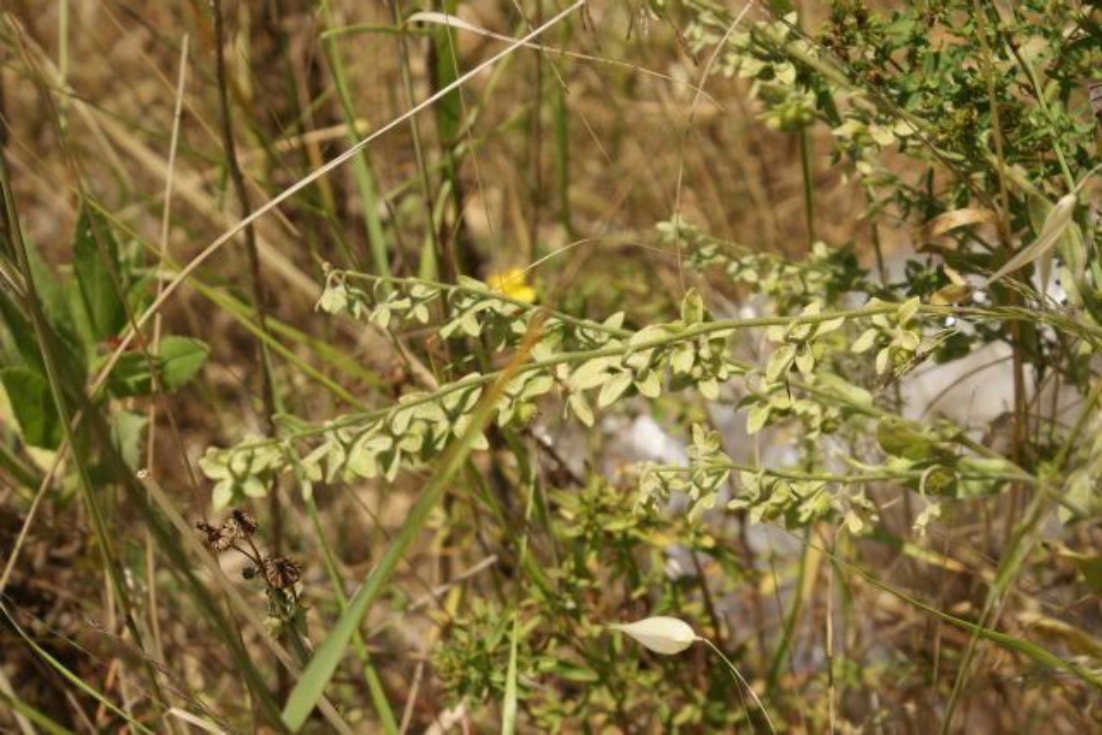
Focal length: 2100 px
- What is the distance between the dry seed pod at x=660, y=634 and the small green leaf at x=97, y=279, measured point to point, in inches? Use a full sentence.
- The segment joining the dry seed pod at x=660, y=634 and the small green leaf at x=97, y=279 has a length of 8 in.
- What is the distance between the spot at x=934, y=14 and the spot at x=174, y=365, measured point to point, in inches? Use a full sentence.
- The segment joining the spot at x=934, y=14 and the spot at x=174, y=365 has a length of 9 in.
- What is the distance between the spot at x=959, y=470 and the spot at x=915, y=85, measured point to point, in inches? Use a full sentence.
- The segment joining the spot at x=959, y=470 and the spot at x=915, y=85 has a length of 4 in.
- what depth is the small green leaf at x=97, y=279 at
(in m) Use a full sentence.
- The depth of the small green leaf at x=97, y=279 is 0.57 m.
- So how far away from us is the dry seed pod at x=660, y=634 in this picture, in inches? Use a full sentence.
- The camera is separated from the dry seed pod at x=660, y=634 by 17 in.
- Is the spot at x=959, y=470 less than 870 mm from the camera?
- yes
